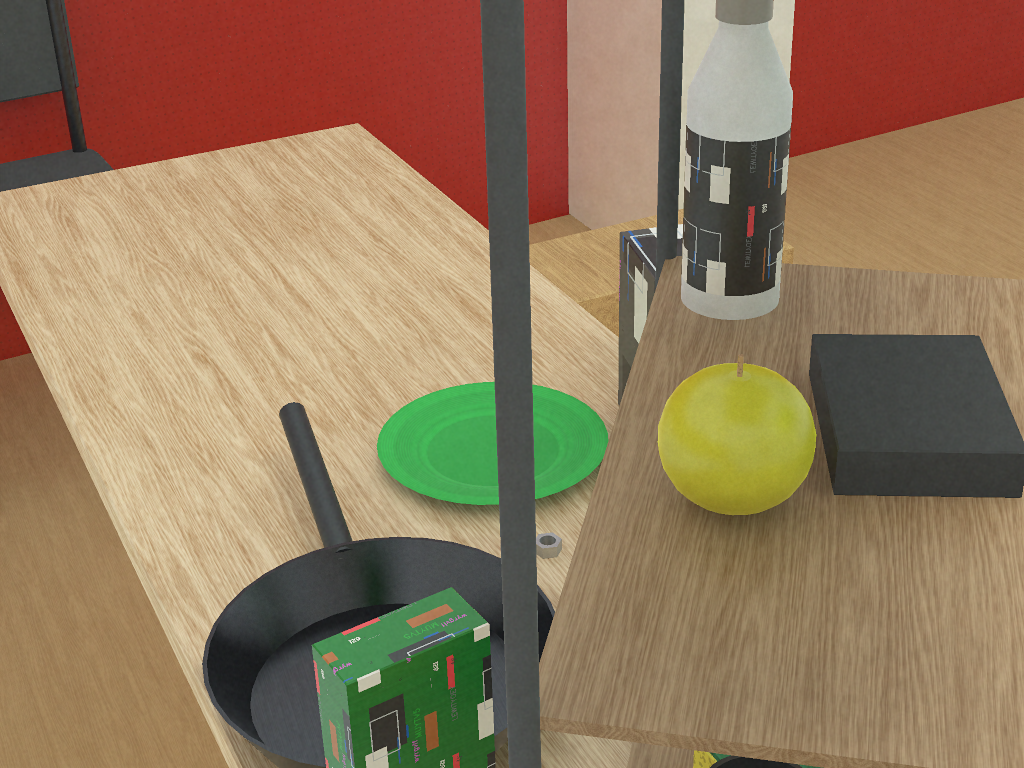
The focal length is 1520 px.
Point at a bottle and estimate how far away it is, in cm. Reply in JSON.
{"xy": [736, 168], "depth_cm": 81.1}
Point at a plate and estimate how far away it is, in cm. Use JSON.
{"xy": [462, 443], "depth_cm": 130.9}
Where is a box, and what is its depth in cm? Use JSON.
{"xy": [914, 417], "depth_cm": 71.2}
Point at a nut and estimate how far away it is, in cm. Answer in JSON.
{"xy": [548, 545], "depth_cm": 116.7}
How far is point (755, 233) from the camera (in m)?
0.831
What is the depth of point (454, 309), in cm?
153.9
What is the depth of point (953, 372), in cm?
74.7
